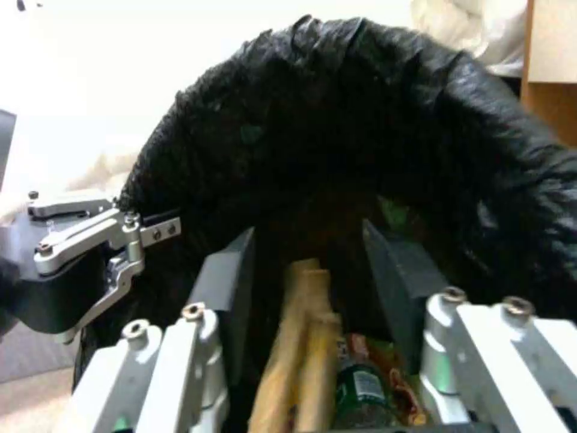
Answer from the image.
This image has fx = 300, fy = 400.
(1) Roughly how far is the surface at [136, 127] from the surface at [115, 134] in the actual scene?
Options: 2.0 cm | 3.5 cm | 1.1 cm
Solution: 3.5 cm
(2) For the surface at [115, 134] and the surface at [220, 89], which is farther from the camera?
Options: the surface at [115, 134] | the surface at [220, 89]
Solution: the surface at [115, 134]
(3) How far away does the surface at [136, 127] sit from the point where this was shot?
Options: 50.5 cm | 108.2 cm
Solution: 50.5 cm
